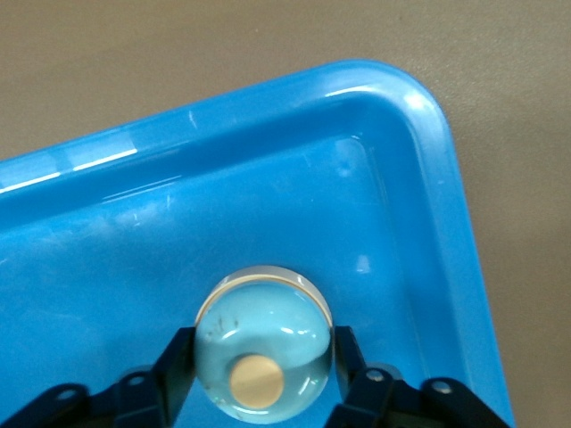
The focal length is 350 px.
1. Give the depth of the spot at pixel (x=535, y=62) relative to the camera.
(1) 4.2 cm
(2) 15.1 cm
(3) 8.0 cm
2
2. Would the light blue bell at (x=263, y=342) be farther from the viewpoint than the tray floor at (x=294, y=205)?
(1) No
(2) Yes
1
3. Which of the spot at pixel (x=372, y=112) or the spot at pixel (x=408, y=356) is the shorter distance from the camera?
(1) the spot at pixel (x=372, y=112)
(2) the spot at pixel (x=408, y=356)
1
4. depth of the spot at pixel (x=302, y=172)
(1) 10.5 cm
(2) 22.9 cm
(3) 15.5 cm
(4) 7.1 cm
3
